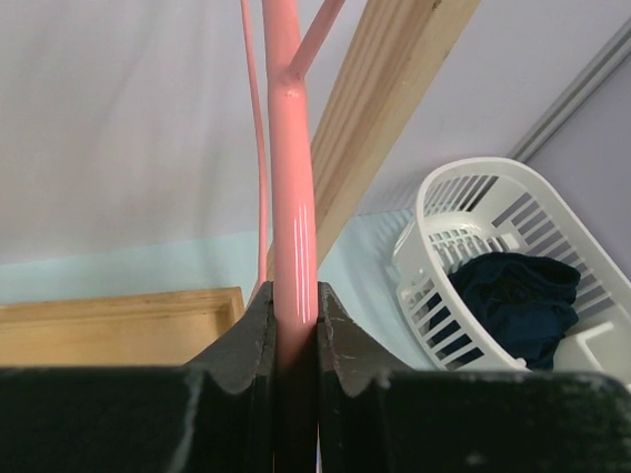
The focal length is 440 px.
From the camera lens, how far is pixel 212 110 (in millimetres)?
483

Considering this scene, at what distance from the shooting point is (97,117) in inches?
17.13

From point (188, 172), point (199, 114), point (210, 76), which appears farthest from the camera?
point (188, 172)

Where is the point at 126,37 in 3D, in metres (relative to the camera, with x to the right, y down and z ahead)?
(-0.169, -0.177, 0.380)

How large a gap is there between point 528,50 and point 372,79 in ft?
1.732

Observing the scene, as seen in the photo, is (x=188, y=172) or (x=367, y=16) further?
(x=188, y=172)

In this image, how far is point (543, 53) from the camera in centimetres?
61.2

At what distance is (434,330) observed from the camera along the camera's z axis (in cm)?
63.7

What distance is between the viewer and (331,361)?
82mm

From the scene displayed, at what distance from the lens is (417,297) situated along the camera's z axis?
67.3cm

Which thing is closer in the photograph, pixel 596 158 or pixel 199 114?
pixel 199 114

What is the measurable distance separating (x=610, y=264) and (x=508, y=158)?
25.7 centimetres

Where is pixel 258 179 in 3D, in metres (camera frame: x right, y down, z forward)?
(-0.082, -0.081, 0.617)

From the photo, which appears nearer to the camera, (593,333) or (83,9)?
(83,9)

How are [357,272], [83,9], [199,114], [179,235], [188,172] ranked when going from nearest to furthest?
[83,9]
[199,114]
[188,172]
[179,235]
[357,272]

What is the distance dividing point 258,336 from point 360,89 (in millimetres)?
133

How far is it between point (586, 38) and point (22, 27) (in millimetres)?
682

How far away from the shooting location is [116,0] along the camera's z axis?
0.352m

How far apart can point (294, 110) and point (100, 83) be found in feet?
1.215

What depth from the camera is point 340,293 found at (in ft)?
2.331

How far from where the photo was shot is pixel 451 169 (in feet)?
2.377

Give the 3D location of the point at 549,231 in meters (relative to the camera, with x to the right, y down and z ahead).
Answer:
(0.412, -0.009, 0.773)

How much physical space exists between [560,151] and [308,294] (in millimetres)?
797
